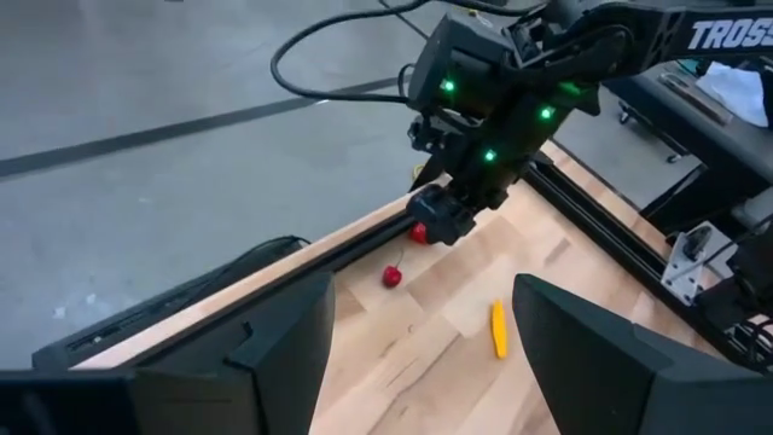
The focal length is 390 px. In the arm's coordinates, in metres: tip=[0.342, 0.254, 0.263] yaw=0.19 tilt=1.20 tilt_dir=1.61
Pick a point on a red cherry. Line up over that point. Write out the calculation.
Red cherry: at (393, 276)
Where the gripper would land: below the image
Gap right in the image ≈ 0.075 m
Gap up in the image ≈ 0.195 m
Image right, in the arm's axes = (cos(yaw), sin(yaw)) = (cos(0.19), sin(0.19)) = (0.982, 0.189)
Image up, in the arm's axes = (-sin(yaw), cos(yaw)) = (-0.189, 0.982)
Move = gap right × image right + gap up × image up = 0.075 × (0.982, 0.189) + 0.195 × (-0.189, 0.982) = (0.037, 0.206) m
Target = tip + move = (0.342, 0.254) + (0.037, 0.206) = (0.379, 0.460) m
Length of the move = √(0.037² + 0.206²) = 0.209 m
Lined up to begin with (within 0.02 m)? 0.209 ≥ 0.02, so no
